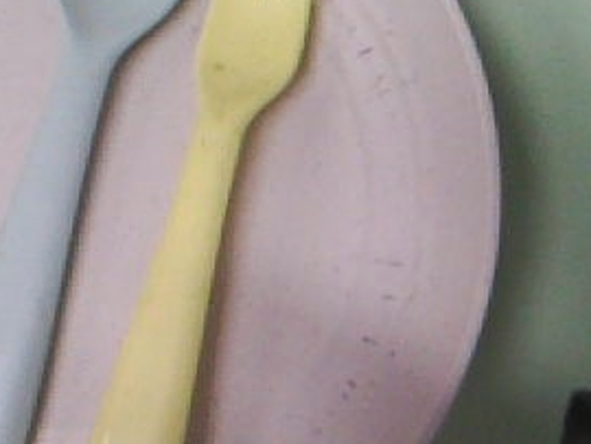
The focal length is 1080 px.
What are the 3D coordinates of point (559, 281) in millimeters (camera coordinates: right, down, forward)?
(62, 14, 255)

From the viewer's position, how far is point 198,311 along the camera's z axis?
0.239 m

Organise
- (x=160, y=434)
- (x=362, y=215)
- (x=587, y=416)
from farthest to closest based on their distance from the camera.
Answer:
(x=362, y=215)
(x=160, y=434)
(x=587, y=416)

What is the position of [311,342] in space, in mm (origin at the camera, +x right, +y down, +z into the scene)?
(4, 28, 248)

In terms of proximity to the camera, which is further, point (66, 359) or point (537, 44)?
point (537, 44)

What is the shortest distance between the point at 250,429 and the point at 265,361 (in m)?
0.015

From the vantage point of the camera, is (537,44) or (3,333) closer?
(3,333)

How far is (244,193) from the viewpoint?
254 millimetres

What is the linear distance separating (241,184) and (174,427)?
0.059 metres

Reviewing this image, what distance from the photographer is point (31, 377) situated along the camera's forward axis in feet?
0.782

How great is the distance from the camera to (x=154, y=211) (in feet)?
0.830

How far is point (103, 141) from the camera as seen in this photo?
0.833 ft

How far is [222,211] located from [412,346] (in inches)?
2.07

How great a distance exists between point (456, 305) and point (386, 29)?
0.068 meters

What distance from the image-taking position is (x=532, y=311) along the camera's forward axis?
254mm

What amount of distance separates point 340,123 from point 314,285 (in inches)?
1.55

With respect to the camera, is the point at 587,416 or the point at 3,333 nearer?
the point at 587,416

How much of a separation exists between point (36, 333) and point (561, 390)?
0.394ft

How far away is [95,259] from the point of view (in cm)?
24.9

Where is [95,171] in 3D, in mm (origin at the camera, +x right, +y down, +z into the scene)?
(-47, -12, 252)

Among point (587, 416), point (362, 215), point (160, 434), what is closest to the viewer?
point (587, 416)

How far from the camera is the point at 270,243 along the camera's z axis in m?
0.252

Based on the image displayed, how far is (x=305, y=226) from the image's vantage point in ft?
0.830
